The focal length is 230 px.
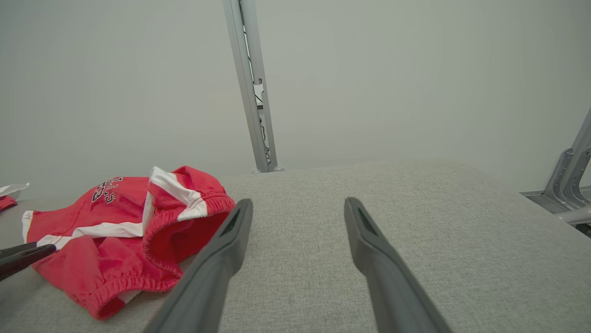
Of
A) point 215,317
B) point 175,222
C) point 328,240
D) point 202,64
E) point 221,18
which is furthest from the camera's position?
point 202,64

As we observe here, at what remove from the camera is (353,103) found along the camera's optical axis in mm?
639

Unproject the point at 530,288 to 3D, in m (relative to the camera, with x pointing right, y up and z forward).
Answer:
(0.195, -0.085, 0.179)

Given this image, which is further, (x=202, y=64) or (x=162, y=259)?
(x=202, y=64)

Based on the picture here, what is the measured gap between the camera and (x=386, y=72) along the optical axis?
598 millimetres

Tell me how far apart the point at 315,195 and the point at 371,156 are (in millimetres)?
456

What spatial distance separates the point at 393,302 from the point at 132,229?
0.939 feet

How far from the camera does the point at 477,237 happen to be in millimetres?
232

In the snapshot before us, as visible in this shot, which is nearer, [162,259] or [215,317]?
[215,317]

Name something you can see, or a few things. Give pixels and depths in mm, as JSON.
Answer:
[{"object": "garment", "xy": [125, 236], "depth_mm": 252}, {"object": "metal frame post", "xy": [251, 87], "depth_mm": 619}]

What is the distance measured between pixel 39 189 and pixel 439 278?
114.9cm

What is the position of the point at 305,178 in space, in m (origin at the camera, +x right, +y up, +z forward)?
(0.018, 0.012, 0.390)

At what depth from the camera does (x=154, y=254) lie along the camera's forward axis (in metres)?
0.19

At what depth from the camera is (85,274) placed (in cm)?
18.7

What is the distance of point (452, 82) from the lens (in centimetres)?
60.5

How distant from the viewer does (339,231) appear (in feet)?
0.83

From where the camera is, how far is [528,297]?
0.567 feet

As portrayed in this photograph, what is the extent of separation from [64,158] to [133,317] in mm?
813
